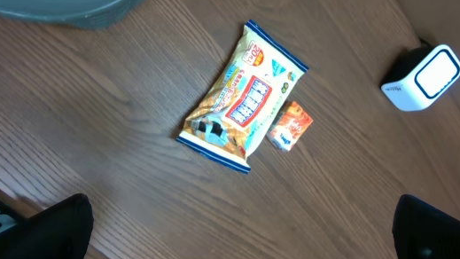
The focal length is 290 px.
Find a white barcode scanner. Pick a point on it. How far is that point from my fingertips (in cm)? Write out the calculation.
Where the fingertips would meet: pixel (235, 211), depth ≈ 9.5 cm
White barcode scanner: pixel (424, 72), depth ≈ 54.9 cm
Forward = object depth - fingertip depth = 54.9 - 9.5 = 45.4 cm
Right of the fingertips ≈ 36.0 cm
Down from the fingertips ≈ -10.5 cm
Total distance = √(forward² + right² + down²) = √(45.4² + 36.0² + (-10.5)²) = 58.9 cm
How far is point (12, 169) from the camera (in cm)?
37.4
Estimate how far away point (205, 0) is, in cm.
45.9
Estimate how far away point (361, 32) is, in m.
0.58
